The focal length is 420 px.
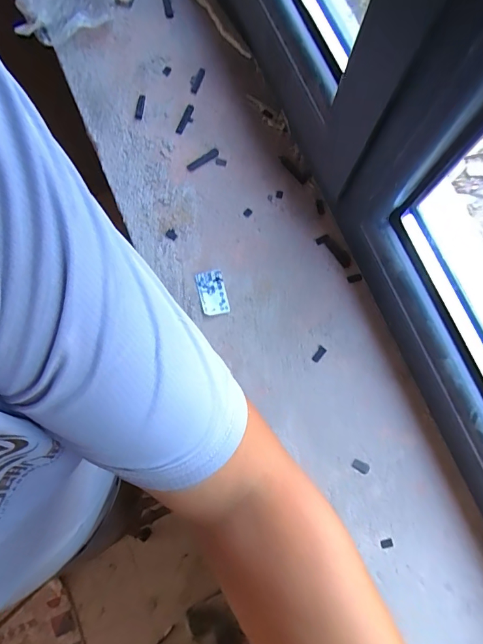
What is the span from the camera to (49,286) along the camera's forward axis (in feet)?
0.56

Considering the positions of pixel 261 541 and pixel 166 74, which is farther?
pixel 166 74

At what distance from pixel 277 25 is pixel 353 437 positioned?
44.8cm

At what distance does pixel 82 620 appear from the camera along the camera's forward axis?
2111 millimetres

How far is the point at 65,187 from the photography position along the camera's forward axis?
182 millimetres

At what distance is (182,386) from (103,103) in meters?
0.45

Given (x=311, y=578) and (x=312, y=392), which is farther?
(x=312, y=392)

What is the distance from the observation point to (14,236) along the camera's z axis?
6.14 inches

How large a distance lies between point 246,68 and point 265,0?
0.339 ft

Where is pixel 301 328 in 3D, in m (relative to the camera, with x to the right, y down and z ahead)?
(0.067, 0.008, 0.467)

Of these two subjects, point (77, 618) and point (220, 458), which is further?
point (77, 618)

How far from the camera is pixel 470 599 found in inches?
16.33

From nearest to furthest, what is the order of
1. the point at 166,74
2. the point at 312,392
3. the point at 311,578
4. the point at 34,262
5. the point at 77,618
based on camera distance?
the point at 34,262 < the point at 311,578 < the point at 312,392 < the point at 166,74 < the point at 77,618

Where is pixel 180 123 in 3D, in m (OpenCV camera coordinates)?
(-0.076, -0.246, 0.520)

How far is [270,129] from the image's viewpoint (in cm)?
52.8

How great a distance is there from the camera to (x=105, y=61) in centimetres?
53.3

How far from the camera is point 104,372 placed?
192mm

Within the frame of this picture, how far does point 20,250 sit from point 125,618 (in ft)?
8.32

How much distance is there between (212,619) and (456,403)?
7.311 feet

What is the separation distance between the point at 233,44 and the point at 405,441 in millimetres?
533

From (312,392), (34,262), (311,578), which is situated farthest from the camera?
(312,392)

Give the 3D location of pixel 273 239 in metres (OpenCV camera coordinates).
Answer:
(0.037, -0.098, 0.495)

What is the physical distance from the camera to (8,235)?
154 millimetres
